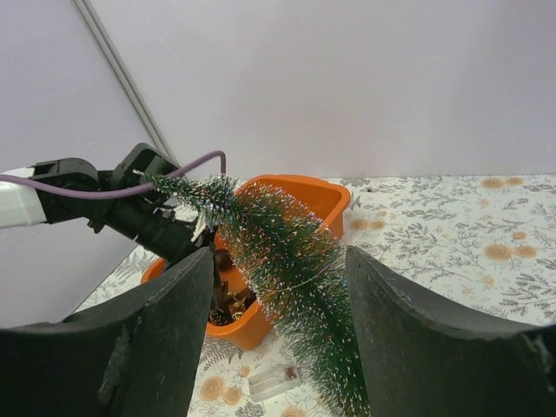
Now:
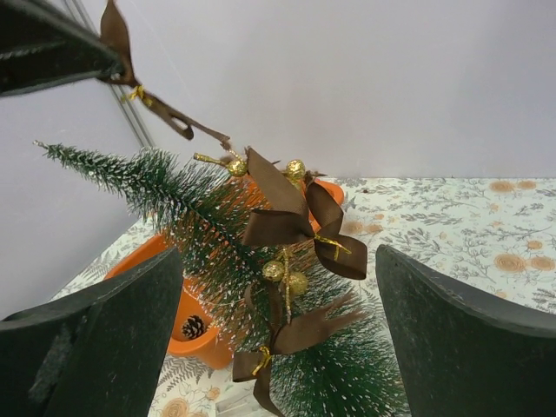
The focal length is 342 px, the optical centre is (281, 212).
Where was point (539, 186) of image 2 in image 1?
[525, 182]
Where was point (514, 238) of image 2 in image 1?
[502, 230]
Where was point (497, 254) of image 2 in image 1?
[486, 244]
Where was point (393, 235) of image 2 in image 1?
[395, 230]
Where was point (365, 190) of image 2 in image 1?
[369, 189]
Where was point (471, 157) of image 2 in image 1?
[464, 157]
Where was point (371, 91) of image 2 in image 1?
[372, 100]
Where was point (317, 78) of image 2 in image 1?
[322, 90]
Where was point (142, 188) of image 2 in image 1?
moved
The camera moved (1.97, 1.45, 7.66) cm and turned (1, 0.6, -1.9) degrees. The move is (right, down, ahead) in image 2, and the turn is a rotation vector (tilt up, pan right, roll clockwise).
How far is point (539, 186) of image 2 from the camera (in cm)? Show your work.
In image 1: (525, 182)
Lens distortion: small
Without the rotation = (525, 182) rotated by (-1, -0.6, 1.9) degrees = (520, 196)
Shift in x = 520 - 539 = -19 px
Pixels from centre = 520 - 281 = 239 px
Depth = (focal length × move right - pixels from centre × move ahead) / shift = (342 × 1.97 - 239 × 7.66) / (-19) = (673.74 - 1830.74) / (-19) = -1157 / (-19) = 60.9 cm
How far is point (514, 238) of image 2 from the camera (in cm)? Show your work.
In image 1: (502, 230)
Lens distortion: small
Without the rotation = (502, 230) rotated by (-1, -0.6, 1.9) degrees = (496, 243)
Shift in x = 496 - 514 = -18 px
Pixels from centre = 496 - 281 = 215 px
Depth = (focal length × move right - pixels from centre × move ahead) / shift = (342 × 1.97 - 215 × 7.66) / (-18) = (673.74 - 1646.9) / (-18) = -973.16 / (-18) = 54.1 cm
